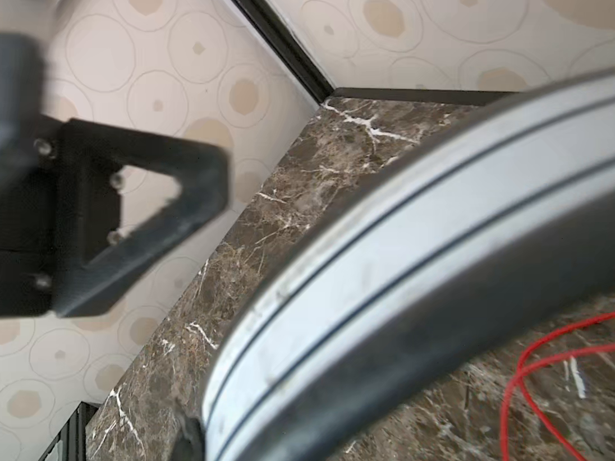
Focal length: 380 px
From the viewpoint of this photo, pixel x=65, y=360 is 0.623 m away.
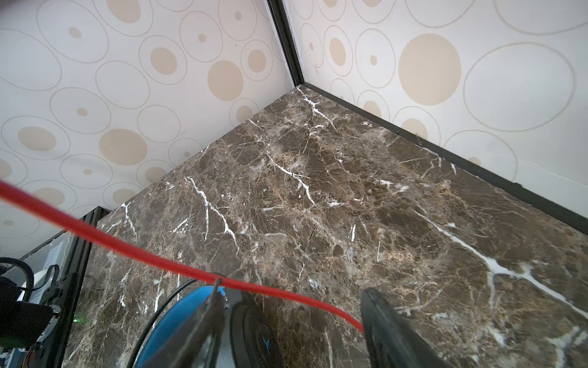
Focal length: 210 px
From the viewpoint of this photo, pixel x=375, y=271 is 0.272 m away.
